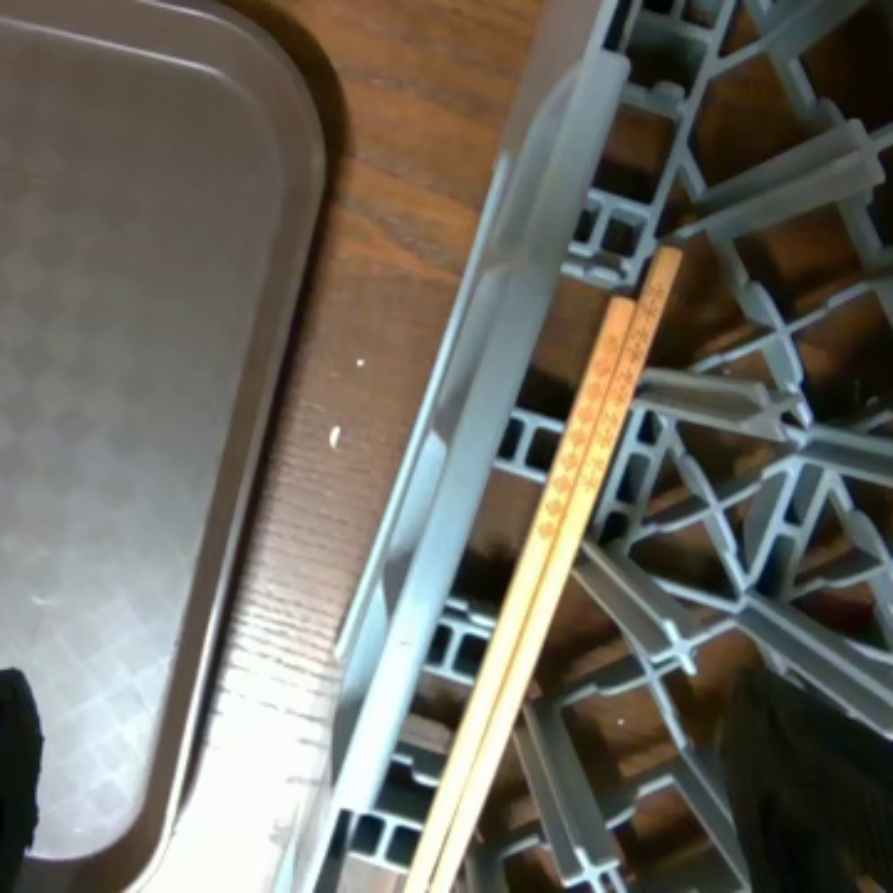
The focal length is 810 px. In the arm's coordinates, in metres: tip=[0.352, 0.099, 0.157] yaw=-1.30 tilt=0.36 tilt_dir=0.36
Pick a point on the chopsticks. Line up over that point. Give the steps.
Chopsticks: at (584, 472)
Spot straight below the gripper: (378, 552)
Gap right in the picture ~ 0.059 m
Gap up in the picture ~ 0.017 m
Picture right, in the arm's axes = (cos(yaw), sin(yaw)) = (cos(-1.30), sin(-1.30)) = (0.267, -0.964)
Picture up, in the arm's axes = (-sin(yaw), cos(yaw)) = (0.964, 0.267)
Move = gap right * picture right + gap up * picture up = 0.059 * (0.267, -0.964) + 0.017 * (0.964, 0.267) = (0.032, -0.052) m
Target = tip + move = (0.352, 0.099) + (0.032, -0.052) = (0.384, 0.047) m
Length of the move = sqrt(0.032**2 + (-0.052)**2) = 0.061 m
Already lined up (within 0.02 m)? 0.061 >= 0.02, so no
